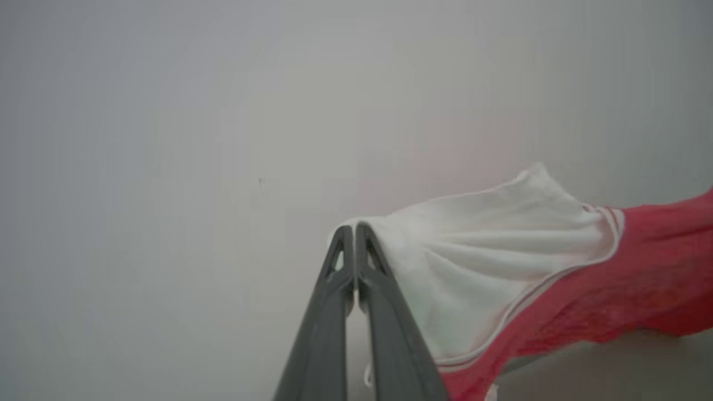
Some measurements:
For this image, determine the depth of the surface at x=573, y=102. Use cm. about 42.5 cm
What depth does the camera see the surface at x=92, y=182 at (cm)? about 33.0 cm
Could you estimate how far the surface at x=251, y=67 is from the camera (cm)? about 35.5 cm
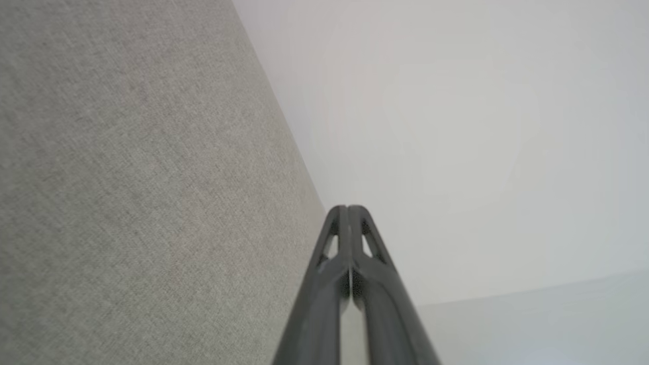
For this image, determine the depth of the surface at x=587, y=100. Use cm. about 45.4 cm
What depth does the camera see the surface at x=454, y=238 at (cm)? about 70.8 cm
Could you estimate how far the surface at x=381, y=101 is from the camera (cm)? about 56.7 cm
